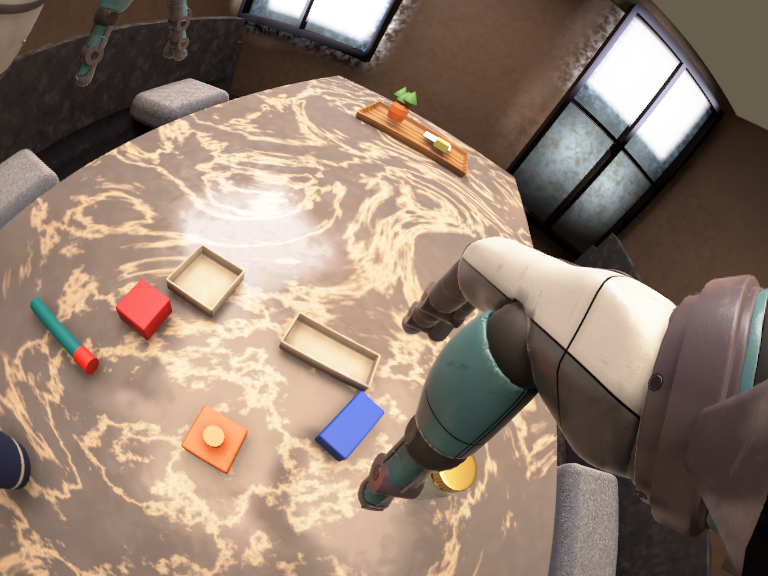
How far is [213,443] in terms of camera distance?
262 mm

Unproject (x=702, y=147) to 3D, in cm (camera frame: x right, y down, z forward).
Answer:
(256.7, -113.2, 131.0)

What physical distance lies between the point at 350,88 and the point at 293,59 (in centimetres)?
115.2

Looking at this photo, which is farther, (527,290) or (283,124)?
(283,124)

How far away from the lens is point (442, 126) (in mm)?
2082

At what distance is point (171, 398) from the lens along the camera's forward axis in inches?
11.77

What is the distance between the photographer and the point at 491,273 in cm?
11.5

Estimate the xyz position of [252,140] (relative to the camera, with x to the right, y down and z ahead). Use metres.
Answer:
(-0.348, -0.390, 0.697)

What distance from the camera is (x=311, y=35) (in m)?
1.668

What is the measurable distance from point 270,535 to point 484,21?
2558mm

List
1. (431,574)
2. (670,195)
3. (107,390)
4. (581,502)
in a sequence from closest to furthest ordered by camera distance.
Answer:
(107,390), (431,574), (581,502), (670,195)

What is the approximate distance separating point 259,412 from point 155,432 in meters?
0.140

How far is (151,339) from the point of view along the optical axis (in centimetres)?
32.6

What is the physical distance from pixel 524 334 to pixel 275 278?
17.90 inches

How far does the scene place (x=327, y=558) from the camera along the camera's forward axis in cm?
26.1

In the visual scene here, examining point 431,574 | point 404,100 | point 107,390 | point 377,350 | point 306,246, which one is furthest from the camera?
point 404,100

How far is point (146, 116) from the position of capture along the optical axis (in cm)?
89.4

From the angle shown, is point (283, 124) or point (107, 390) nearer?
point (107, 390)

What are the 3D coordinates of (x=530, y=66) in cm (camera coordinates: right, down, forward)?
(102.4, -154.8, 158.1)

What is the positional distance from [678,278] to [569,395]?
7.601ft

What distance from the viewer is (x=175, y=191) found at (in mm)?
486

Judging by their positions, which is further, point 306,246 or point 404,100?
point 404,100

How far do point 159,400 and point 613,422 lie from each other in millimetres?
419
